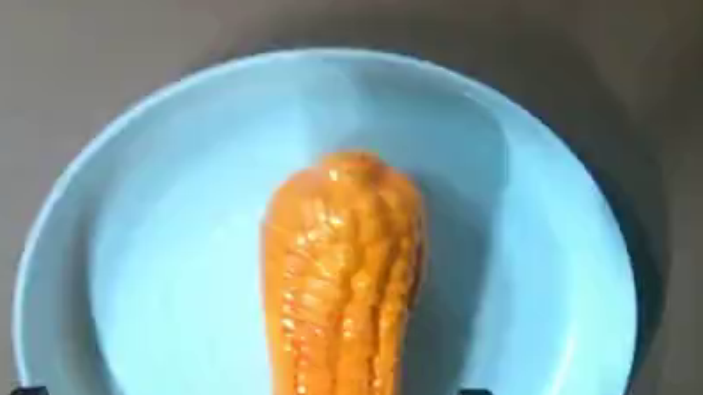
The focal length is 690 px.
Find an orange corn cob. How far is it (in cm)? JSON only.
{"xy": [342, 231], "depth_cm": 16.1}
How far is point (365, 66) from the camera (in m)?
0.18
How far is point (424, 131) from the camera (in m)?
0.19
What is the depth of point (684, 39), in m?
0.19
